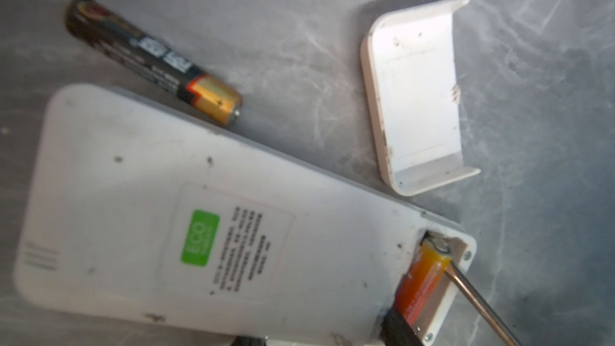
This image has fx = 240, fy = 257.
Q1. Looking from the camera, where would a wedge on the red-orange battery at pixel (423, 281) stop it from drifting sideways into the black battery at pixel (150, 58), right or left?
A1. Left.

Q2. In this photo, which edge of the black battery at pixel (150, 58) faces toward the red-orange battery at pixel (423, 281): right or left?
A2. Right.

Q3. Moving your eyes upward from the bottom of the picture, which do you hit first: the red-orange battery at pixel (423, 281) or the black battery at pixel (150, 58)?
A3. The red-orange battery.

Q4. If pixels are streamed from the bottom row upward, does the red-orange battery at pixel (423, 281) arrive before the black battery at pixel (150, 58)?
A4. Yes.

